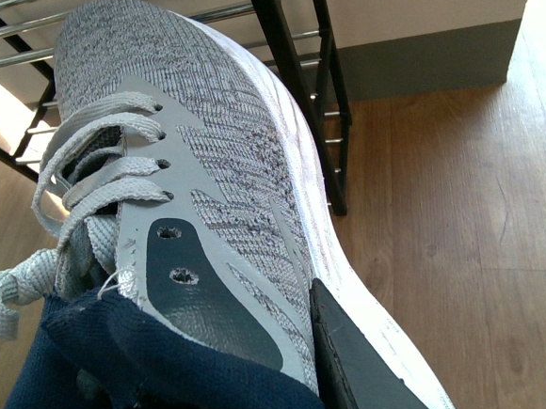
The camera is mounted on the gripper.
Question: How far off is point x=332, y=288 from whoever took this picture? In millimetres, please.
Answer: Approximately 108 millimetres

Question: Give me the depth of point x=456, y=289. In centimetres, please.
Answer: Approximately 50.7 centimetres

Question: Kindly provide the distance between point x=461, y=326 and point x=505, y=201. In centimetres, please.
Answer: Approximately 19.6 centimetres

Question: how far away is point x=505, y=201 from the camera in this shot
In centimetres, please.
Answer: Approximately 54.1 centimetres

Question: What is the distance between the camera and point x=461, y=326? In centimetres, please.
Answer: Approximately 48.5 centimetres

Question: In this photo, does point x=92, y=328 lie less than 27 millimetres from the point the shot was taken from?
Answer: Nope

